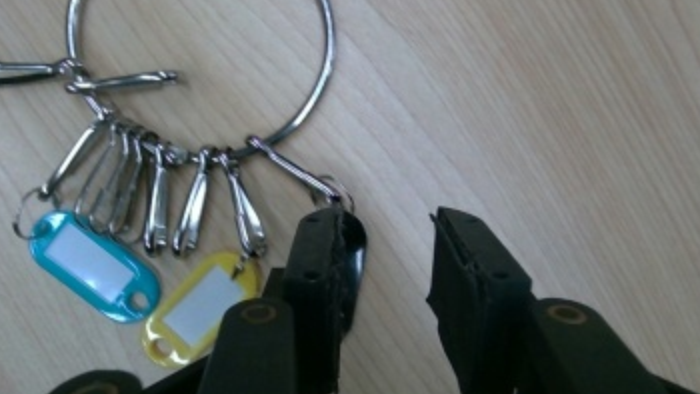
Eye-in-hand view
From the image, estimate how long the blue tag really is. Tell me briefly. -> The maximum extent of the blue tag is roughly 47 millimetres.
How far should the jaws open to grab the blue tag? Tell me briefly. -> In reality, the blue tag is 20 millimetres wide.
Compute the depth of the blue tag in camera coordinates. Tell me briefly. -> The estimated depth of the blue tag from the camera is 143 millimetres.
